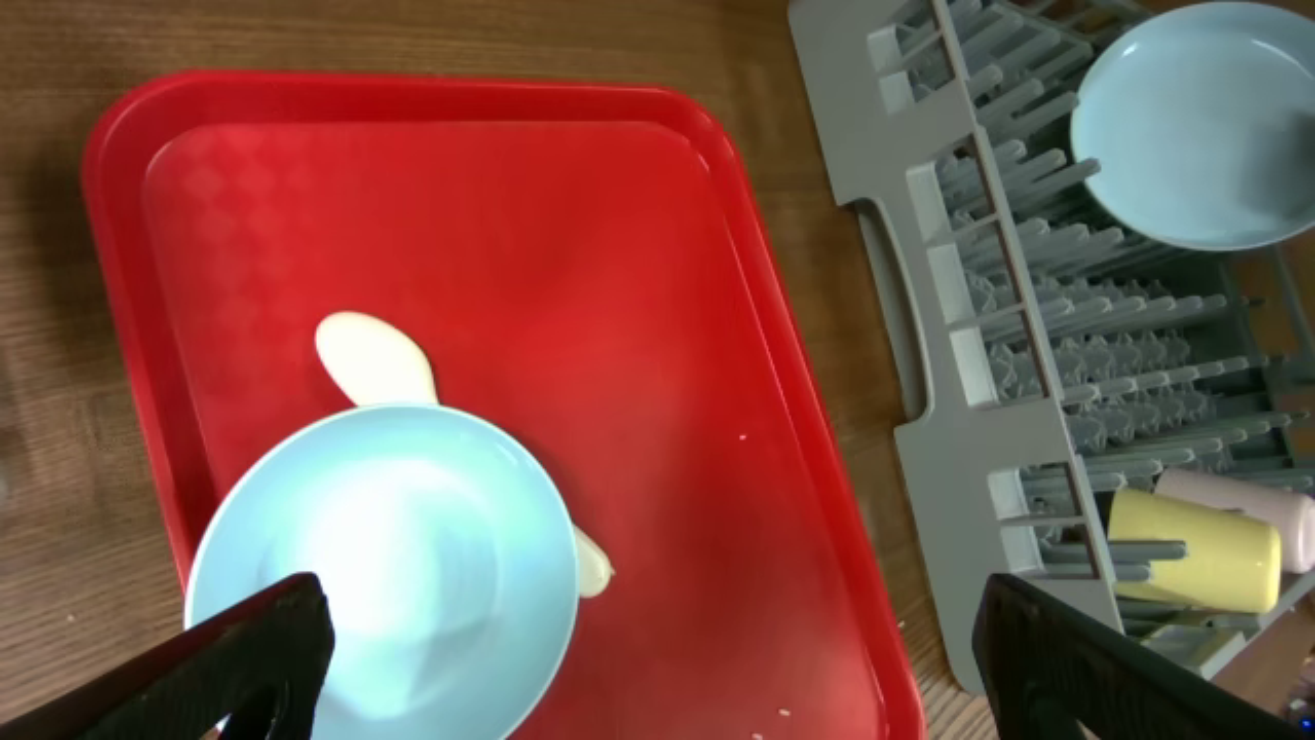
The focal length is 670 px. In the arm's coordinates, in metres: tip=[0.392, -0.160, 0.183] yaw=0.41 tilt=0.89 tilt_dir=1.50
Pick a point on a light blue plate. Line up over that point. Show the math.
Light blue plate: at (399, 502)
Going straight down, the gripper lands at: (406, 588)
Gap right in the image: about -0.007 m
Gap up in the image: about 0.031 m
Image right, in the arm's axes = (cos(yaw), sin(yaw)) = (cos(0.41), sin(0.41)) = (0.917, 0.399)
Image up, in the arm's axes = (-sin(yaw), cos(yaw)) = (-0.399, 0.917)
Move = gap right * image right + gap up * image up = -0.007 * (0.917, 0.399) + 0.031 * (-0.399, 0.917) = (-0.019, 0.026) m
Target = tip + move = (0.392, -0.160) + (-0.019, 0.026) = (0.373, -0.134) m
Distance to move = sqrt((-0.019)^2 + 0.026^2) = 0.032 m
Lined up to begin with (within 0.02 m)? 0.032 >= 0.02, so no
